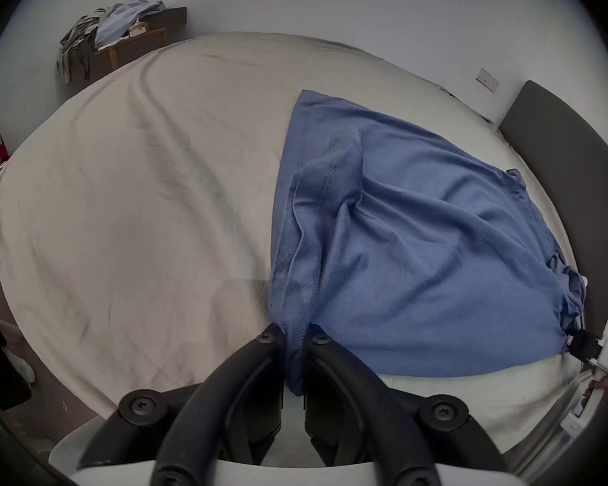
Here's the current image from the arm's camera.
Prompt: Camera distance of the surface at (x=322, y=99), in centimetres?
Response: 24.3 centimetres

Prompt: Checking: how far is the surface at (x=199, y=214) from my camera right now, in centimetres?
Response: 13.7 centimetres

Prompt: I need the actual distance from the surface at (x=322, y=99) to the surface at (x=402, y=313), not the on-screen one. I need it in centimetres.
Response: 28.1 centimetres

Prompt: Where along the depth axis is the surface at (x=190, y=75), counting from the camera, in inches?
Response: 10.2 inches

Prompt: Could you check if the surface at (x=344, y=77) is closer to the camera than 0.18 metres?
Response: no

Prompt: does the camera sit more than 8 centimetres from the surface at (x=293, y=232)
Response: yes

